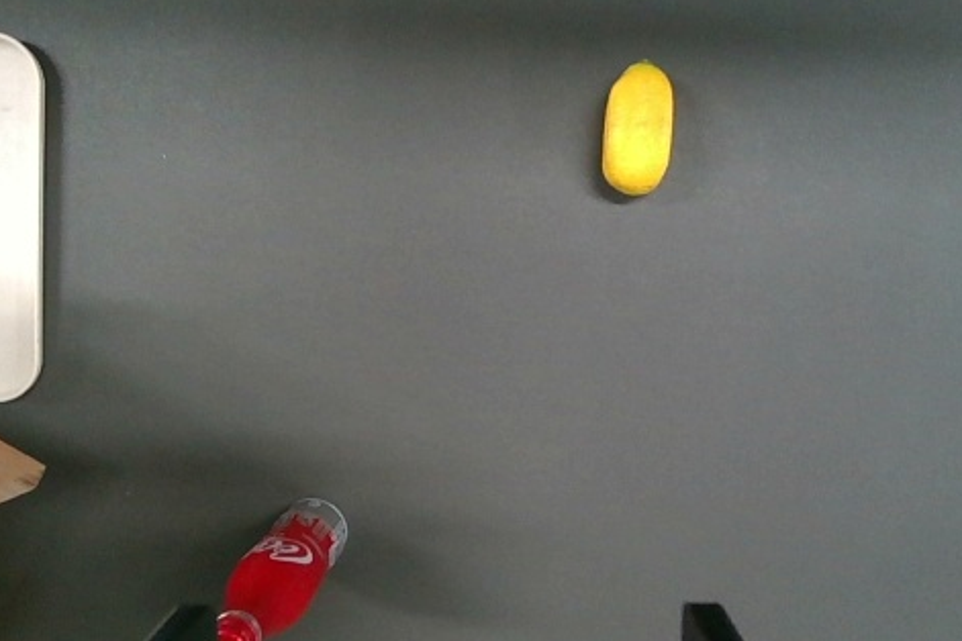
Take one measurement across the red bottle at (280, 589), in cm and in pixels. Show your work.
True span: about 4.9 cm
Edge pixels: (246, 558), (303, 610)
Apparent span = sqrt((303 - 246)^2 + (610 - 558)^2) = 77 px
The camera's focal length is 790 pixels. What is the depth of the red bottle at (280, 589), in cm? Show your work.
Distance from the camera = focal length * true span / apparent span = 790 * 4.9 / 77 = 50.3 cm
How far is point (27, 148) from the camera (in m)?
0.577
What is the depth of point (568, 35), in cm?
56.3
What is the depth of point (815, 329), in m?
0.587
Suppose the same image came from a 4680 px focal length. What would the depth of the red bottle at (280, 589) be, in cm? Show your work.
Distance from the camera = focal length * true span / apparent span = 4680 * 4.9 / 77 = 297.8 cm
